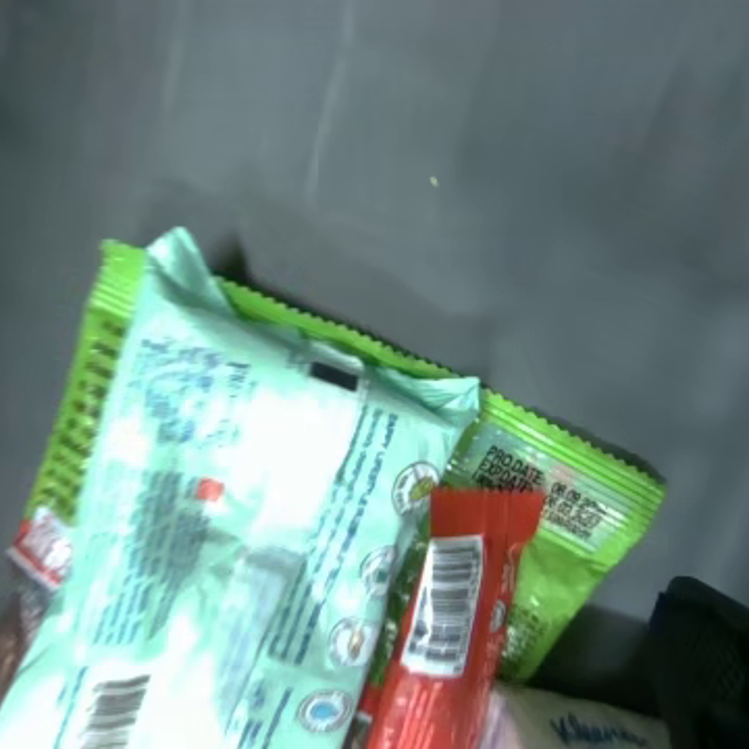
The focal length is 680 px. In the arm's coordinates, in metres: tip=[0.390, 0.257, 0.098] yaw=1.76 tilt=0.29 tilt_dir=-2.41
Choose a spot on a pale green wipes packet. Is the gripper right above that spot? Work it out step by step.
Pale green wipes packet: at (269, 456)
Where the gripper would land: (352, 488)
Offset right in the image ≈ -0.018 m
Offset up in the image ≈ 0.008 m
Image right, in the arm's axes = (cos(yaw), sin(yaw)) = (cos(1.76), sin(1.76)) = (-0.188, 0.982)
Image up, in the arm's axes = (-sin(yaw), cos(yaw)) = (-0.982, -0.188)
Move = offset right × image right + offset up × image up = -0.018 × (-0.188, 0.982) + 0.008 × (-0.982, -0.188) = (-0.004, -0.019) m
Goal = tip + move = (0.390, 0.257) + (-0.004, -0.019) = (0.386, 0.238) m
Distance to move = √((-0.004)² + (-0.019)²) = 0.019 m
Lined up (within 0.02 m)? 0.019 < 0.02, so yes
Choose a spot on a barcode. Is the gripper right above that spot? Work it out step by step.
Barcode: at (450, 581)
Where the gripper would land: (352, 488)
Offset right in the image ≈ 0.021 m
Offset up in the image ≈ -0.022 m
Image right, in the arm's axes = (cos(yaw), sin(yaw)) = (cos(1.76), sin(1.76)) = (-0.188, 0.982)
Image up, in the arm's axes = (-sin(yaw), cos(yaw)) = (-0.982, -0.188)
Move = offset right × image right + offset up × image up = 0.021 × (-0.188, 0.982) + (-0.022) × (-0.982, -0.188) = (0.018, 0.025) m
Goal = tip + move = (0.390, 0.257) + (0.018, 0.025) = (0.408, 0.282) m
Distance to move = √(0.018² + 0.025²) = 0.031 m
Lined up (within 0.02 m)? 0.031 ≥ 0.02, so no
